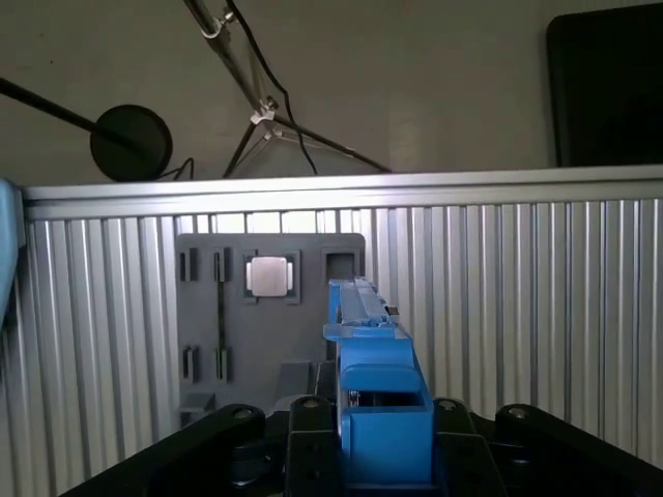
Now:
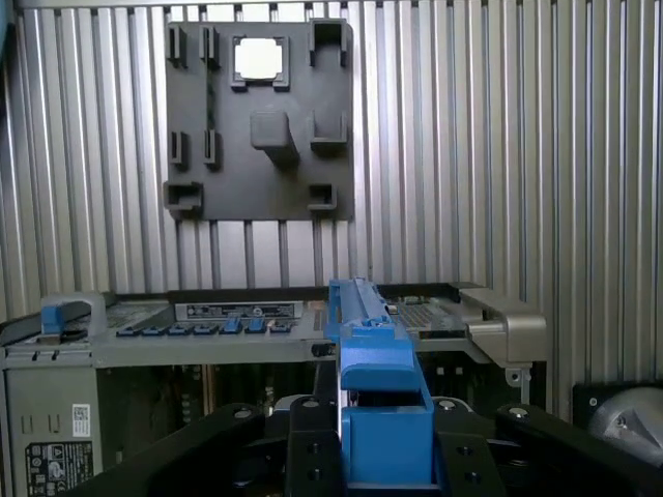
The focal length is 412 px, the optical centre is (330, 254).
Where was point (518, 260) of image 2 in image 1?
hidden
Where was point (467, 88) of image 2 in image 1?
[480, 293]
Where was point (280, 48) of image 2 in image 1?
[291, 264]
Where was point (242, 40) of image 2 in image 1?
[254, 259]
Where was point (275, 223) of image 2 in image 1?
hidden
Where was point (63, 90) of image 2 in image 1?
[74, 298]
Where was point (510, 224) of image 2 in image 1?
hidden
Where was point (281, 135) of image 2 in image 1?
hidden
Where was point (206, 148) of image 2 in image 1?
[218, 368]
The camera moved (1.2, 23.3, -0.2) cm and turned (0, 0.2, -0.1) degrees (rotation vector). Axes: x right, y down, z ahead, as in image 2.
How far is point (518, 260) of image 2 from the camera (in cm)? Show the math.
In image 1: hidden, so can't triangulate
Depth ≈ 47.3 cm
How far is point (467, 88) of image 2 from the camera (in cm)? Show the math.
In image 1: (480, 293)
Lens distortion: small
Corrected for the turn = (480, 293) rotated by (0, -0.2, 0.1) degrees = (478, 293)
Disparity in y = 293 − 88 = 205 px
Pixels from centre = 293 − 254 = 39 px
Depth = (focal length × move down − pixels from centre × move ahead) ÷ disparity = (412 × 23.3 − 39 × (-0.2)) ÷ 205 = (9599.6 − (-7.8)) ÷ 205 = 9607.4 ÷ 205 = 46.9 cm
